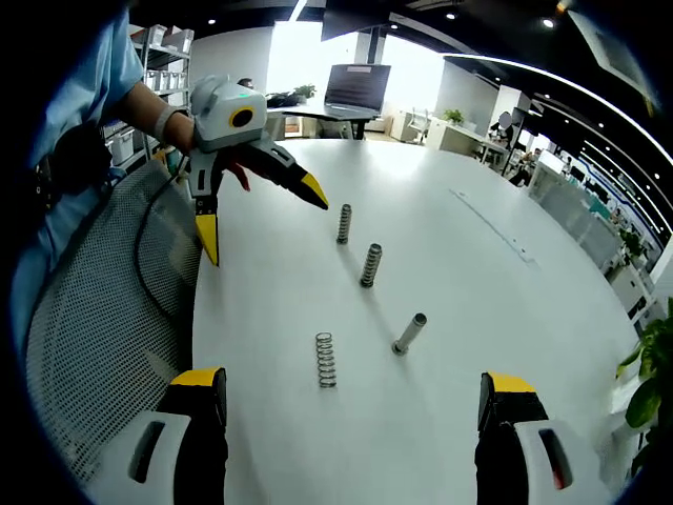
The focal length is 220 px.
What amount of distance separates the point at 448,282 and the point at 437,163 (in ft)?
2.065

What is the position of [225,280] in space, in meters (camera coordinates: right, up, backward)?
(-0.149, -0.015, -0.246)

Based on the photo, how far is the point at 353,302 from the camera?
249mm

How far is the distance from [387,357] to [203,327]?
19.6cm

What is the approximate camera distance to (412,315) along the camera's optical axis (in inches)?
9.67

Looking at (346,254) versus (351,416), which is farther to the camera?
(346,254)

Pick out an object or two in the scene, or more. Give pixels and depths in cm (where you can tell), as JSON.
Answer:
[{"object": "mesh chair", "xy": [100, 317]}, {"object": "loose spring", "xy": [324, 359], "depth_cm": 19.7}]

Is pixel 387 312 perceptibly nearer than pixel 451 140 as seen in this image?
Yes

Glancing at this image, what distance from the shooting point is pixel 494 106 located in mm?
3027

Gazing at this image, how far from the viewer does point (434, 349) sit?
0.708 feet

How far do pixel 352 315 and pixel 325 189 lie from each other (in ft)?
0.959

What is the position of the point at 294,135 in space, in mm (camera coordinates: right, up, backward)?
(-984, 2525, -3613)

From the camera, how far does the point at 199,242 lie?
1.018 ft

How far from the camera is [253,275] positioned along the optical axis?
0.259 meters

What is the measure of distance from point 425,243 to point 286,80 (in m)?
4.071

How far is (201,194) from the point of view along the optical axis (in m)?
0.171

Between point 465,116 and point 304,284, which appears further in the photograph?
point 465,116

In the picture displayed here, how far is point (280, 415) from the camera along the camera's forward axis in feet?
0.505
